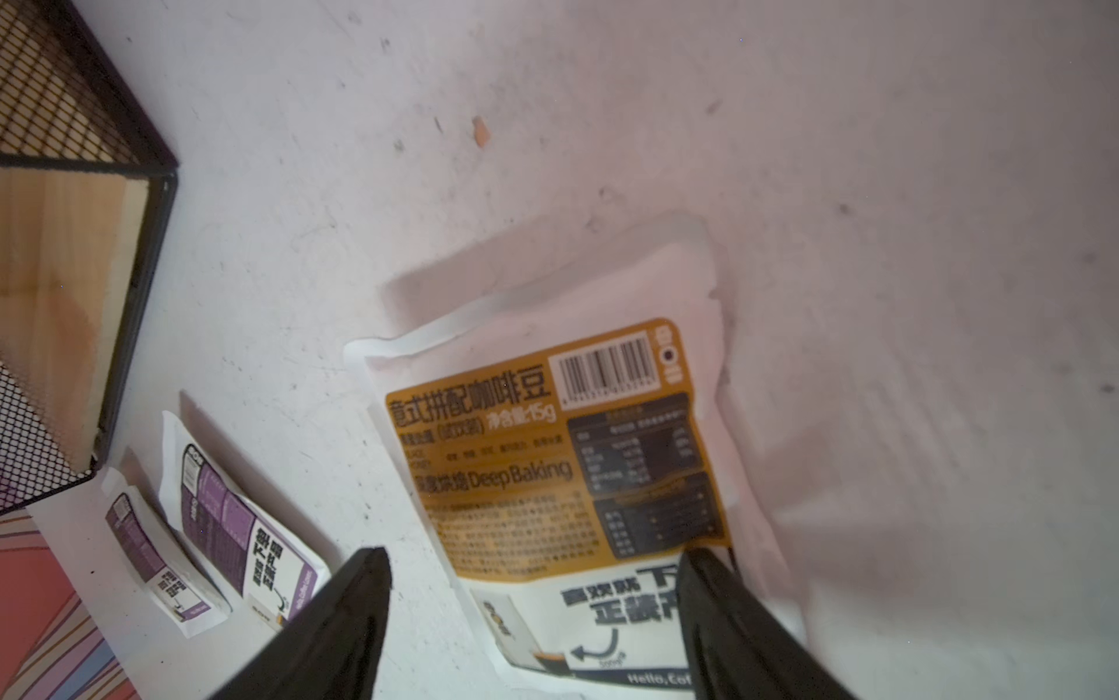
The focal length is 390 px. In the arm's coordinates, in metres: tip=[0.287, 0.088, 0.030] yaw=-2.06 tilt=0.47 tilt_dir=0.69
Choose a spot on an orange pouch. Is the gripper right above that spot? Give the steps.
Orange pouch: pixel (544, 461)
Where the gripper would land: (562, 541)
Error right in the picture ≈ -0.006 m
Error up in the picture ≈ 0.020 m
Picture right, in the arm's axes = (cos(yaw), sin(yaw)) = (cos(-2.06), sin(-2.06)) = (-0.470, -0.883)
Picture up, in the arm's axes = (-sin(yaw), cos(yaw)) = (0.883, -0.470)
Move = error right × picture right + error up × picture up = -0.006 × (-0.470, -0.883) + 0.020 × (0.883, -0.470) = (0.020, -0.004) m
Target = tip + move = (0.287, 0.088) + (0.020, -0.004) = (0.307, 0.084) m
Length of the move = √(0.020² + (-0.004)²) = 0.02040 m
Lined up (within 0.02 m)? 0.02040 ≥ 0.02, so no
